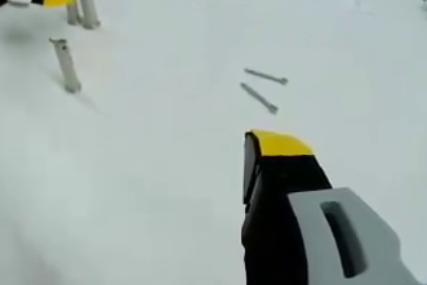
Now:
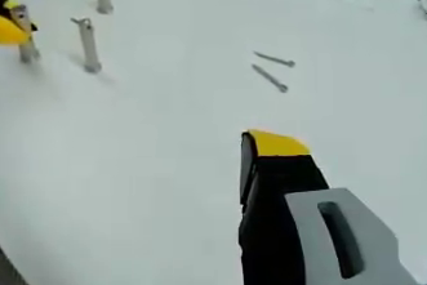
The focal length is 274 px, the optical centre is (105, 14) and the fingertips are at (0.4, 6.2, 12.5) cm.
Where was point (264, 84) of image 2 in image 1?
[254, 104]
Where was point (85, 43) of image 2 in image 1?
[63, 63]
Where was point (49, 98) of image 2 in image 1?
[35, 117]
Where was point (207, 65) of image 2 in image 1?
[193, 83]
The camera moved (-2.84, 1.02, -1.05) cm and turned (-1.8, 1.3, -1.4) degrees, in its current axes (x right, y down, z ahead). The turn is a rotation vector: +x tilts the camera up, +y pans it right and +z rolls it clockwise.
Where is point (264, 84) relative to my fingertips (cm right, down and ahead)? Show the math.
Same point in image 1: (254, 104)
Lens distortion: too large to triangulate
Depth ≈ 24.4 cm
Right of the camera ≈ 16.5 cm
Down from the camera ≈ 7.3 cm
From the fingertips = (right, down, depth) - fingertips = (16.5, 7.3, 24.4) - (0.4, 6.2, 12.5) = (16.1, 1.1, 11.9) cm
Is that point where the fingertips would close? no
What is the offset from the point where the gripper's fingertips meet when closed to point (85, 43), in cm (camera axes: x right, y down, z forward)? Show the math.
Same point in image 1: (63, 63)
Lens distortion: small
Without the rotation = (63, 63) rotated by (1.8, -1.3, 1.4) degrees = (56, 53)
Disparity in x = 56 - 85 = -29 px
Pixels from centre = 56 - 105 = -49 px
Depth = (focal length × move right - pixels from centre × move ahead) / disparity = (274 × (-2.84) - (-49) × (-1.05)) / (-29) = (-778.16 - 51.45) / (-29) = -829.61 / (-29) = 28.6 cm
Right of the camera = (x - centre x) × depth / focal length = (85 - 105) × 28.6 / 274 = -2.1 cm
Down from the camera = (y - centre y) × depth / focal length = (43 - 14) × 28.6 / 274 = 3.0 cm
From the fingertips = (right, down, depth) - fingertips = (-2.1, 3.0, 28.6) - (0.4, 6.2, 12.5) = (-2.5, -3.2, 16.1) cm
Is that point where the fingertips would close? no
